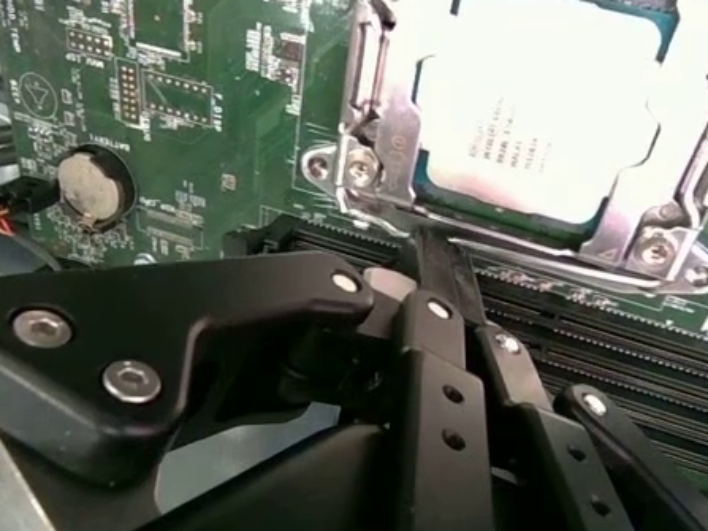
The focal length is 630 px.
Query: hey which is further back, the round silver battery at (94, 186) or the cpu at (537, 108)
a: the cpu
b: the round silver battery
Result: b
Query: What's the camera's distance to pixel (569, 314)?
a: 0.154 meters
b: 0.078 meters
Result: a
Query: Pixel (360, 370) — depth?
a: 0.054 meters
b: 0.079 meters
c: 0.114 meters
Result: c
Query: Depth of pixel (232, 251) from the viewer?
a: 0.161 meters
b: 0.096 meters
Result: a
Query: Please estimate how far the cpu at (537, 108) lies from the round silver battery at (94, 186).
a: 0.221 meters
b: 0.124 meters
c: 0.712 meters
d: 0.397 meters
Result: b
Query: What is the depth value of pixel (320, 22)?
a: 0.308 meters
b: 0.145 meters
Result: b
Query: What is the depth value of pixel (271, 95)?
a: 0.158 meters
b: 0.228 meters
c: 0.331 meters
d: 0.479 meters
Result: a
